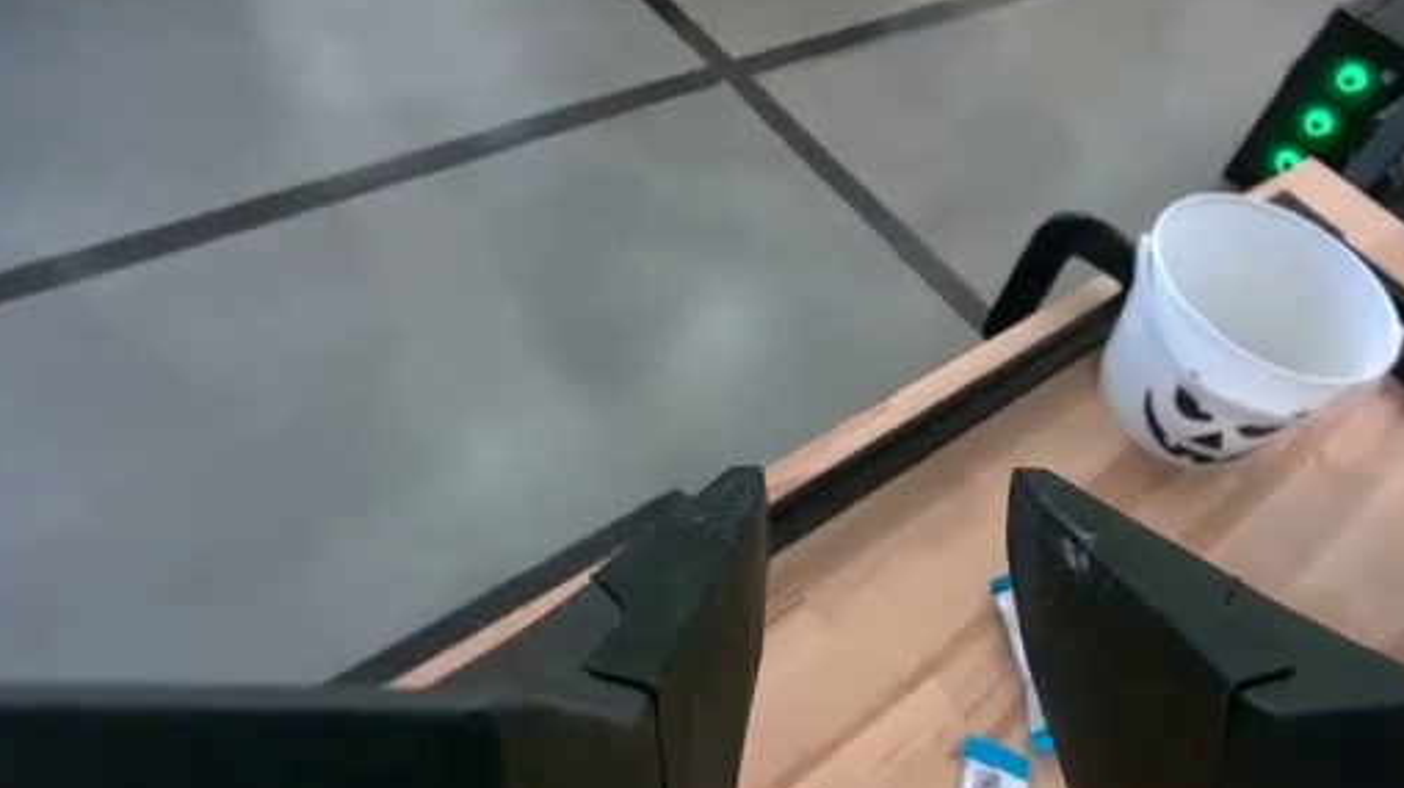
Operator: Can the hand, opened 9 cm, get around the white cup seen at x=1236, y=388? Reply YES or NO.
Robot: NO
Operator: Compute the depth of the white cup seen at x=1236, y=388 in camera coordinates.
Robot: It's 48.7 cm away.
